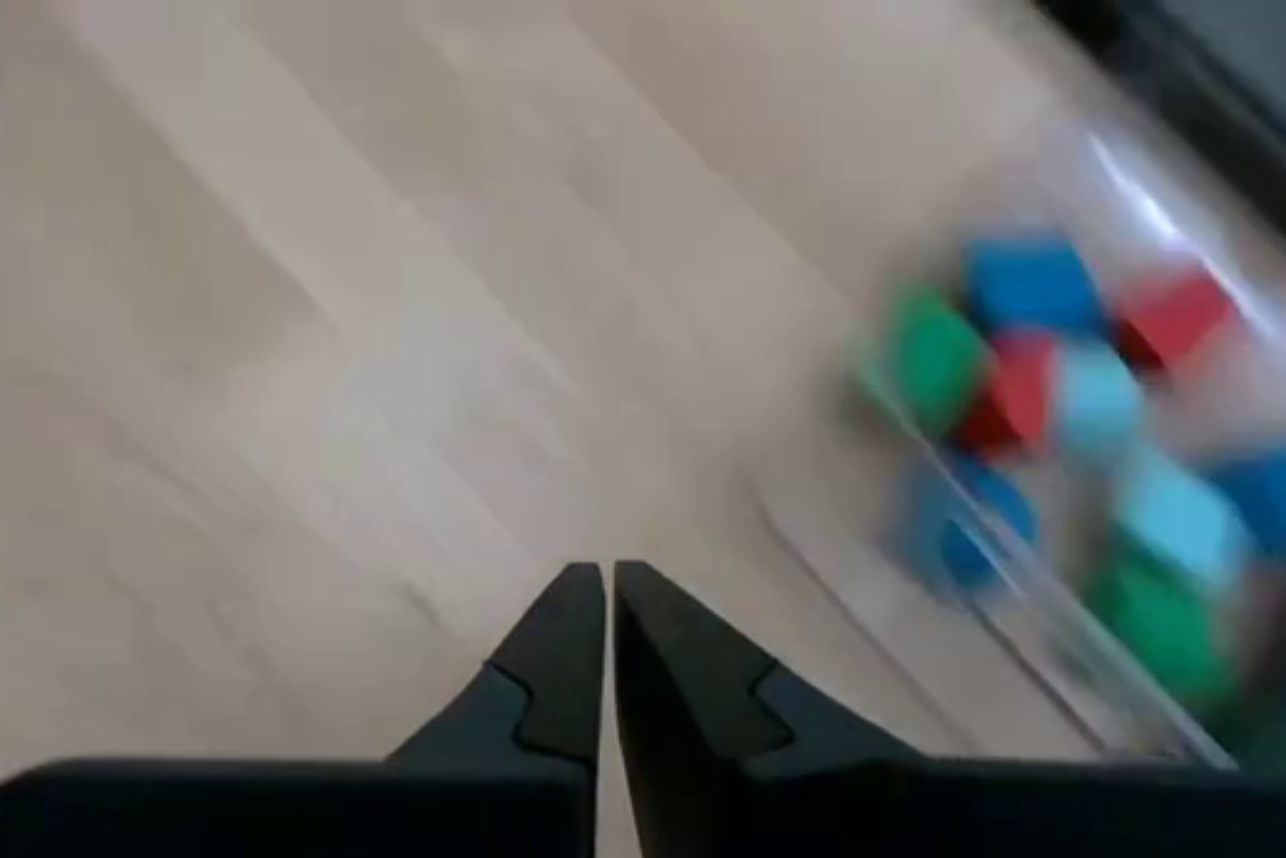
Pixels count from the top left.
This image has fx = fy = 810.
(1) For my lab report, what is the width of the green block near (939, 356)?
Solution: Just about 3.6 centimeters.
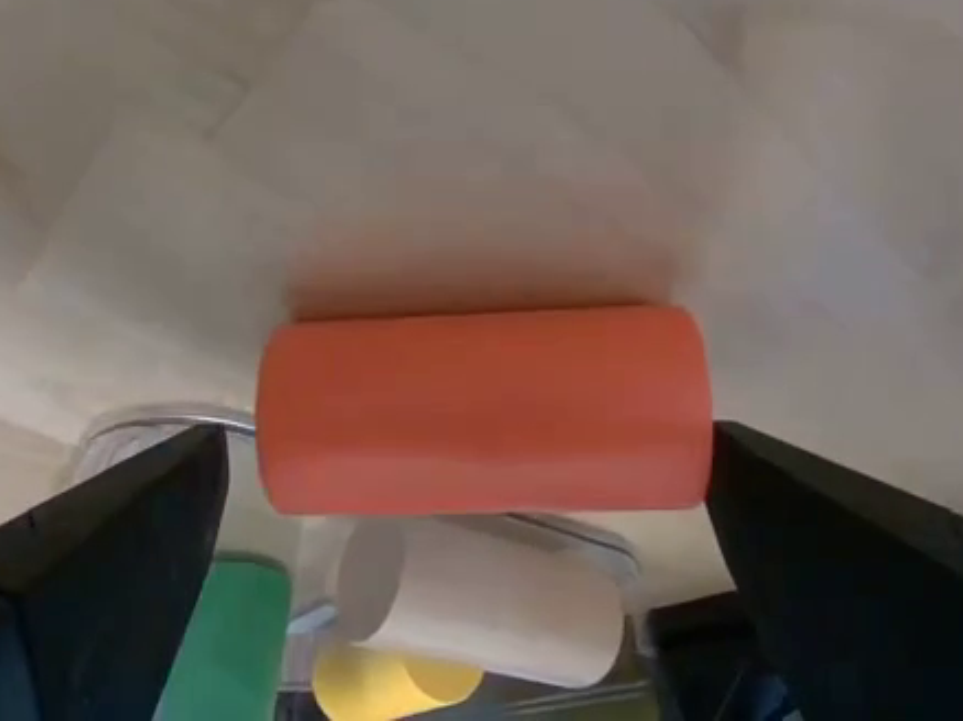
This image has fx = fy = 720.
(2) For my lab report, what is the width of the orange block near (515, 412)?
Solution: Just about 2.7 centimeters.
